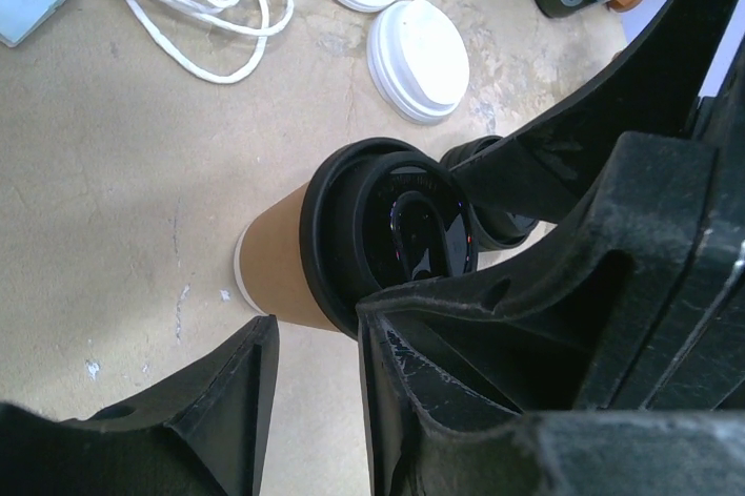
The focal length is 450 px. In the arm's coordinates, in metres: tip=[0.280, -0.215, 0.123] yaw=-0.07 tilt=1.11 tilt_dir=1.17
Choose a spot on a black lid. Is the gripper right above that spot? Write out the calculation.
Black lid: at (384, 222)
Going straight down, the gripper lands at: (319, 324)
Gap right in the picture ~ 0.029 m
Gap up in the picture ~ 0.039 m
Picture right, in the arm's axes = (cos(yaw), sin(yaw)) = (cos(-0.07), sin(-0.07)) = (0.998, -0.070)
Picture up, in the arm's axes = (-sin(yaw), cos(yaw)) = (0.070, 0.998)
Move = gap right * picture right + gap up * picture up = 0.029 * (0.998, -0.070) + 0.039 * (0.070, 0.998) = (0.032, 0.037) m
Goal = tip + move = (0.280, -0.215) + (0.032, 0.037) = (0.312, -0.178) m
Length of the move = sqrt(0.032**2 + 0.037**2) = 0.049 m
Lined up (within 0.02 m)? 0.049 >= 0.02, so no
